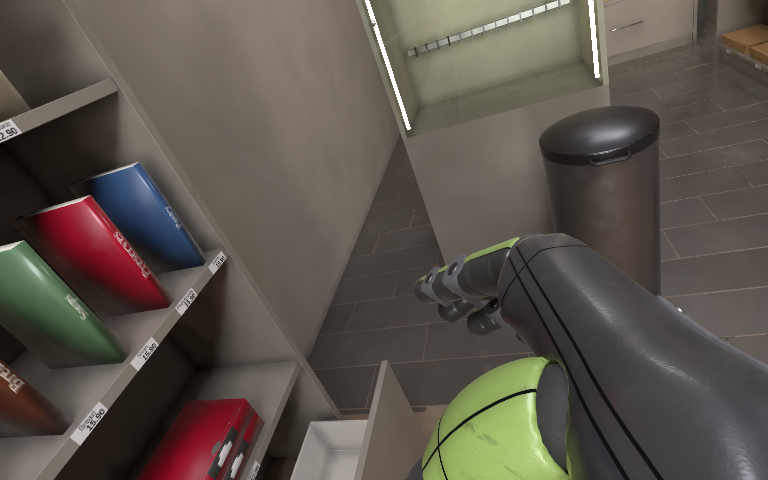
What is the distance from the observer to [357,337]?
1948 millimetres

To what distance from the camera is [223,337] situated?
120.4 cm

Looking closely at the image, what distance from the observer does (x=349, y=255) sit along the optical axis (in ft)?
8.347

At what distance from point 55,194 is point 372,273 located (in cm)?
152.3

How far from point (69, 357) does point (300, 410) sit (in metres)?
0.733

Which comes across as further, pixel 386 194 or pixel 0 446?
pixel 386 194

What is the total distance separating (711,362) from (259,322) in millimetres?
1147

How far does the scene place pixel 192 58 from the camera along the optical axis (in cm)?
157.6

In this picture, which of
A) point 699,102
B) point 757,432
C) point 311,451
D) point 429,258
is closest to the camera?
point 757,432

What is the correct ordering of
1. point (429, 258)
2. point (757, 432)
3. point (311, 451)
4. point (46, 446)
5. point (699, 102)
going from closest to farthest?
point (757, 432), point (46, 446), point (311, 451), point (429, 258), point (699, 102)

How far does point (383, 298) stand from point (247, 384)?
100.3 centimetres

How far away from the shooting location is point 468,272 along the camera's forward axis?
16.6 cm

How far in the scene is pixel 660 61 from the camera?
131.71 inches

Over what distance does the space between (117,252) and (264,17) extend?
1.732 metres

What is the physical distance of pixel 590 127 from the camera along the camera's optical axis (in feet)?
3.491

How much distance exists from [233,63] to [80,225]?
1.270 m

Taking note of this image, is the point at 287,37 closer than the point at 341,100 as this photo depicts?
Yes

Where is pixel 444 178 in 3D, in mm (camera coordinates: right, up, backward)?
(262, 266, -1859)

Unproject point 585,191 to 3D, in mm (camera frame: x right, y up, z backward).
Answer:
(498, 120, -1062)

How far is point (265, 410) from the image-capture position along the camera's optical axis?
3.573 ft

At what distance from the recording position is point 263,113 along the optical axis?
1.950 m

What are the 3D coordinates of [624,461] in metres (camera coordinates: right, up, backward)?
(0.038, -0.035, -0.068)

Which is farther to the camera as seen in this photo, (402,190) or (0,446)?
(402,190)
